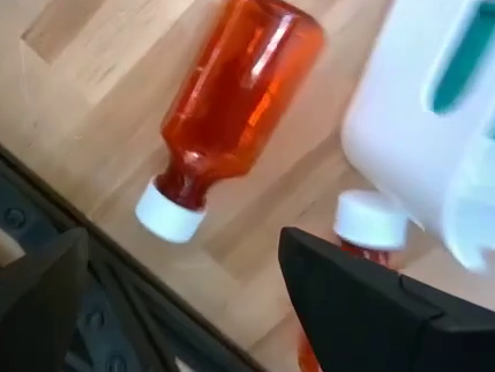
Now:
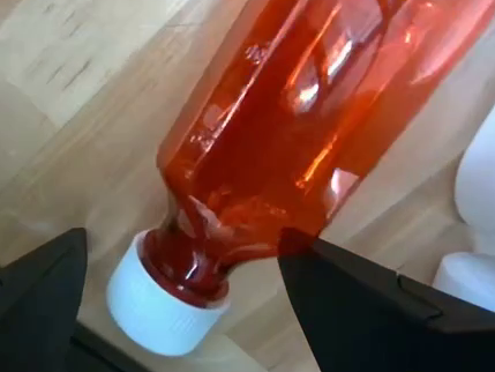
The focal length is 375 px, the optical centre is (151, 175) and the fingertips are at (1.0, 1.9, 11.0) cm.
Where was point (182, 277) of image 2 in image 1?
[179, 194]
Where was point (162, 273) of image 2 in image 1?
[167, 193]
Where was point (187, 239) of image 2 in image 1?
[180, 171]
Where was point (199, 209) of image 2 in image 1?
[184, 152]
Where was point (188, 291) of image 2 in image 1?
[183, 202]
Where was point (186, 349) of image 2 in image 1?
[184, 238]
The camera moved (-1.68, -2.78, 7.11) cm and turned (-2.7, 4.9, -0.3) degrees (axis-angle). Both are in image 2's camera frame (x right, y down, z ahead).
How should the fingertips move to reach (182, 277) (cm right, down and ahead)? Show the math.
Match in image 1: (179, 194)
Lens distortion: small
Corrected for the turn = (179, 194) rotated by (2.7, -4.9, 0.3) degrees = (147, 176)
Shift in y = 176 - 277 = -101 px
Pixels from centre = 176 - 175 = 1 px
Depth = (focal length · move down - pixels from centre · move ahead) / shift = (375 · (-2.78) - 1 · 7.11) / (-101) = (-1042.5 - 7.11) / (-101) = -1049.61 / (-101) = 10.4 cm
Right of the camera = (x - centre x) · depth / focal length = (182 - 151) · 10.4 / 375 = 0.9 cm
Down from the camera = (y - centre y) · depth / focal length = (277 - 175) · 10.4 / 375 = 2.8 cm
From the fingertips = (right, down, depth) - fingertips = (0.9, 2.8, 10.4) - (1.0, 1.9, 11.0) = (-0.1, 0.9, -0.6) cm
Between the fingers? yes
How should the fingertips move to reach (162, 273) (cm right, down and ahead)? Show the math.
Match in image 1: (167, 193)
Lens distortion: small
Corrected for the turn = (167, 193) rotated by (2.7, -4.9, 0.3) degrees = (135, 175)
Shift in y = 175 - 273 = -98 px
Pixels from centre = 175 - 175 = 0 px
Depth = (focal length · move down - pixels from centre · move ahead) / shift = (375 · (-2.78) - 0 · 7.11) / (-98) = (-1042.5 - 0) / (-98) = -1042.5 / (-98) = 10.6 cm
Right of the camera = (x - centre x) · depth / focal length = (162 - 151) · 10.6 / 375 = 0.3 cm
Down from the camera = (y - centre y) · depth / focal length = (273 - 175) · 10.6 / 375 = 2.8 cm
From the fingertips = (right, down, depth) - fingertips = (0.3, 2.8, 10.6) - (1.0, 1.9, 11.0) = (-0.7, 0.9, -0.4) cm
Between the fingers? yes
